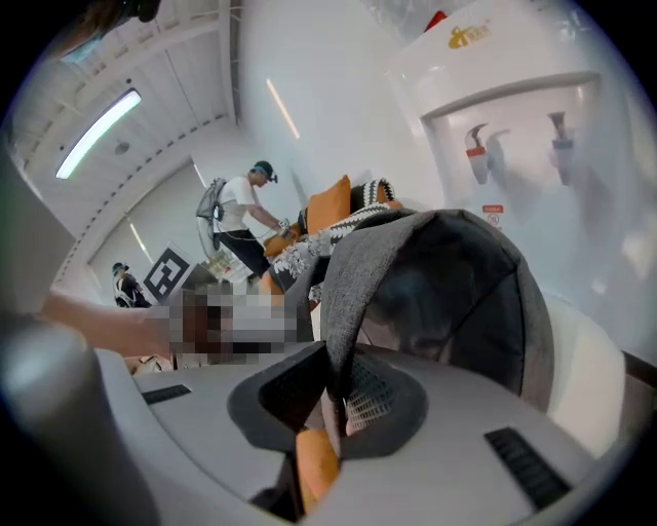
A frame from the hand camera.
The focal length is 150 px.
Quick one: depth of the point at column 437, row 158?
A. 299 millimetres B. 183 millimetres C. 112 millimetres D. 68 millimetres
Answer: B
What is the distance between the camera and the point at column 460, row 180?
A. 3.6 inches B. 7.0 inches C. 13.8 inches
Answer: B
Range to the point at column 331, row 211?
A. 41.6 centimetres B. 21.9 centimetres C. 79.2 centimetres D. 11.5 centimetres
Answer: C
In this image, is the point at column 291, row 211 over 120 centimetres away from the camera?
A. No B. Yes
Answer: B
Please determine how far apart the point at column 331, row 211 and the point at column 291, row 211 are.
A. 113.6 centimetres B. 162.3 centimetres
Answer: B
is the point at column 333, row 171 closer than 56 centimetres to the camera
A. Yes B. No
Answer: B
